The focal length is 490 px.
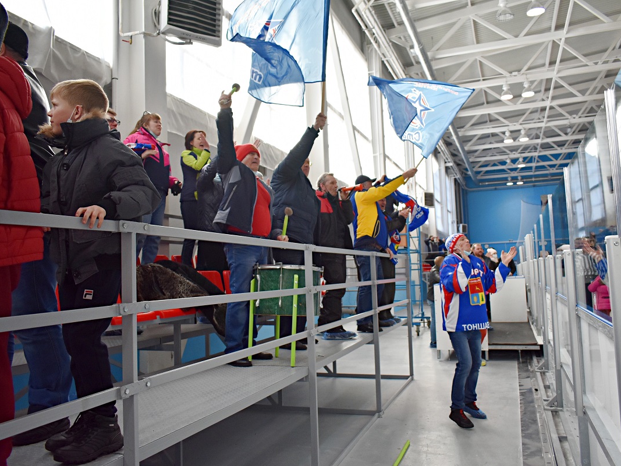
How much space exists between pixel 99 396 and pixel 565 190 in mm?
3475

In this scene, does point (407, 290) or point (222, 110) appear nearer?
point (222, 110)

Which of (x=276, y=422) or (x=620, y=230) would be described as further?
(x=276, y=422)

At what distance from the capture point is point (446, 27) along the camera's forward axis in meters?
13.1

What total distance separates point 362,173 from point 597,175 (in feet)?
30.9

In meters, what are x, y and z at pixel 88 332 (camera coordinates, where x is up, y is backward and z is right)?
(-0.39, -1.93, -0.86)

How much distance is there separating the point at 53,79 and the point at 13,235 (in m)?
3.44

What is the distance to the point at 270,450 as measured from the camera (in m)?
4.03

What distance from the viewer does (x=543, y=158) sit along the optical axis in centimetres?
2943

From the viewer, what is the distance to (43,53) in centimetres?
422

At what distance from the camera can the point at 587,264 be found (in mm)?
2809

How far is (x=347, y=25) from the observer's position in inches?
468

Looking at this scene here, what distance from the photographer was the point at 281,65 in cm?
415

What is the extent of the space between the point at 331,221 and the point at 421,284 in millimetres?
4471

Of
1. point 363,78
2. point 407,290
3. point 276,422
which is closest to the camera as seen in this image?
point 276,422

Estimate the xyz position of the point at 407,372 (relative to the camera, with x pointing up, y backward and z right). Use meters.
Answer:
(-1.91, -6.75, 1.33)

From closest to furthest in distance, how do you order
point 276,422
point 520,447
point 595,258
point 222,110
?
1. point 595,258
2. point 222,110
3. point 520,447
4. point 276,422

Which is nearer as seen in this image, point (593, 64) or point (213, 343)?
point (213, 343)

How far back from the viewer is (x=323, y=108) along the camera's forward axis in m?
4.10

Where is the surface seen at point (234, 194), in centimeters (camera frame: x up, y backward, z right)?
(28, -357, -55)

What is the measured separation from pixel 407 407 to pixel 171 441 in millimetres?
3607

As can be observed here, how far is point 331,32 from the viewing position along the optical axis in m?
10.3

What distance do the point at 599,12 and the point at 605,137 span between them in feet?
36.2
